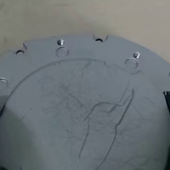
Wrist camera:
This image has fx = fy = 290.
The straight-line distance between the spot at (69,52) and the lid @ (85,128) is 3 cm.
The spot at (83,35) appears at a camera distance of 11 cm.
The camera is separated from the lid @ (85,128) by 9 cm.
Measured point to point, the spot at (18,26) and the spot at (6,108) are 7 cm apart.
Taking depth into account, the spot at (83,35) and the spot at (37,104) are 3 cm apart.
